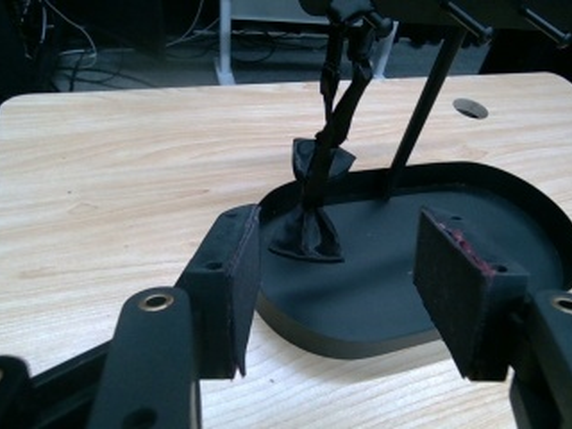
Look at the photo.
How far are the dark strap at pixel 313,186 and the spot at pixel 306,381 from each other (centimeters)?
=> 12.7
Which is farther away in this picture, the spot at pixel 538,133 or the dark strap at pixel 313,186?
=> spot at pixel 538,133
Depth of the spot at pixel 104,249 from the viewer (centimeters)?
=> 29.9
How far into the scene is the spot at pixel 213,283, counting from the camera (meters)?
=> 0.072
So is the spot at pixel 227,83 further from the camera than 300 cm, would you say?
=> nope
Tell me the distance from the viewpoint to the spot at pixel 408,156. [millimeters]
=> 325
